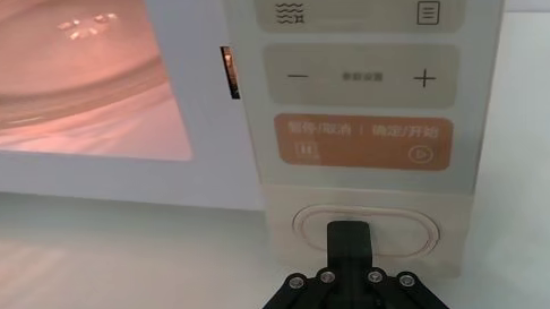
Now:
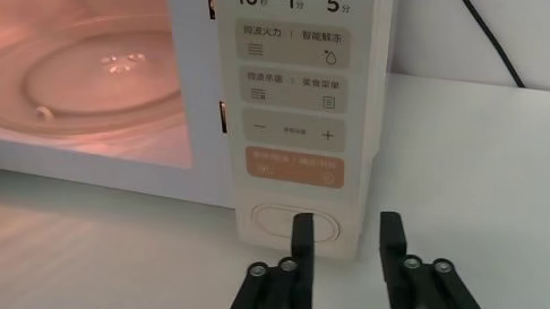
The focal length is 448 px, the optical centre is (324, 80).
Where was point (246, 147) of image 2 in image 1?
[275, 116]
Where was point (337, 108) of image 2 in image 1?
[445, 22]
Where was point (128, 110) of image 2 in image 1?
[95, 85]
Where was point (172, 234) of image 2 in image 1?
[175, 257]
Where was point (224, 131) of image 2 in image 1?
[235, 97]
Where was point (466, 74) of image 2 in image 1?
[530, 2]
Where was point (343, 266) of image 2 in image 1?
[435, 281]
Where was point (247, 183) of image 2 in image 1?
[281, 176]
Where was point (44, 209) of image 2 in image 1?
out of view
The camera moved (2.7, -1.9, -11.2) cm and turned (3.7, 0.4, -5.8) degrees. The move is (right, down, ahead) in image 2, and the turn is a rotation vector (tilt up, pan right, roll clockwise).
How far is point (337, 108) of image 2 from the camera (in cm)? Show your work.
In image 1: (445, 22)
Lens distortion: small
Without the rotation = (445, 22) rotated by (-3.7, -0.4, 5.8) degrees = (445, 63)
Parallax in x = 445 - 337 = 108 px
Pixels from centre = 445 - 324 = 121 px
Depth = (focal length × move right - pixels from centre × move ahead) / parallax = (448 × 2.7 - 121 × (-11.2)) / 108 = (1209.6 - (-1355.2)) / 108 = 2564.8 / 108 = 23.7 cm
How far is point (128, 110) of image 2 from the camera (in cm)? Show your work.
In image 1: (95, 85)
Lens distortion: small
Without the rotation = (95, 85) rotated by (-3.7, -0.4, 5.8) degrees = (90, 91)
Parallax in x = 90 - 128 = -38 px
Pixels from centre = 90 - 324 = -234 px
Depth = (focal length × move right - pixels from centre × move ahead) / parallax = (448 × 2.7 - (-234) × (-11.2)) / (-38) = (1209.6 - 2620.8) / (-38) = -1411.2 / (-38) = 37.1 cm
